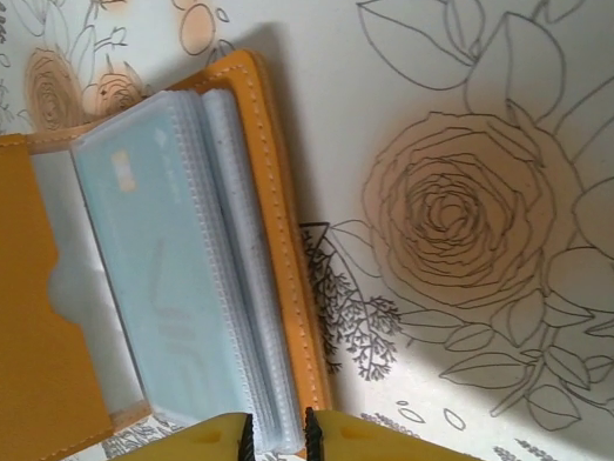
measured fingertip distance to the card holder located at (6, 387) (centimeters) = 9
